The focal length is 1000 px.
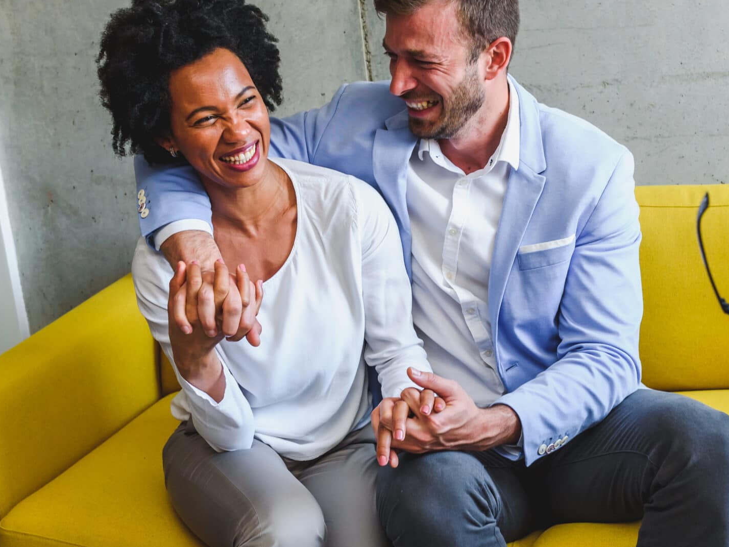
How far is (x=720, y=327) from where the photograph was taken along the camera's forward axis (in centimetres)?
207

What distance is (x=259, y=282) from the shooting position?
1.77m

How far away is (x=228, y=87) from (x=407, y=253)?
0.44 meters

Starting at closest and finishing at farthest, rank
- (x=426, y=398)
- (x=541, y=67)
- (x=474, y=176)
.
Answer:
(x=426, y=398) → (x=474, y=176) → (x=541, y=67)

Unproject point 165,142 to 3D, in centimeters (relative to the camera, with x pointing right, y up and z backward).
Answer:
(-37, 24, -187)

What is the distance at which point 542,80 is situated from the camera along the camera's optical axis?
242cm

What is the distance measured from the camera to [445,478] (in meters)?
1.57

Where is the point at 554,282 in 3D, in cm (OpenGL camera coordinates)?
(35, -2, -180)

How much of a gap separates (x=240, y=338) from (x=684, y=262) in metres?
1.03

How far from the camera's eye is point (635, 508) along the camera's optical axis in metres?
1.63

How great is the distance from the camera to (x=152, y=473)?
2010 millimetres

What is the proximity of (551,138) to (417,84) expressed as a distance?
27 cm

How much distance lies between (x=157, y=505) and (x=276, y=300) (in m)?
0.46

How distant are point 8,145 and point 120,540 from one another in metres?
1.39

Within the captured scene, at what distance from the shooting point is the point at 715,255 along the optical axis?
2.08 metres

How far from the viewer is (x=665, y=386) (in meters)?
2.14

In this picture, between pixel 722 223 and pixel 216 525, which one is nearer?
pixel 216 525

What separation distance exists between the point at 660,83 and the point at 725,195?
1.25 feet

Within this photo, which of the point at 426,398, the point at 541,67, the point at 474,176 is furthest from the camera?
the point at 541,67

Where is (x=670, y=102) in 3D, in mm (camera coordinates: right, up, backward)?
(740, 412, -2357)

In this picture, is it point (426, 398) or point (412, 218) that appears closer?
point (426, 398)

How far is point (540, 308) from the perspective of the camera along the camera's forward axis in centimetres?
181

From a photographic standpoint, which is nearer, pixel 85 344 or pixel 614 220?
pixel 614 220
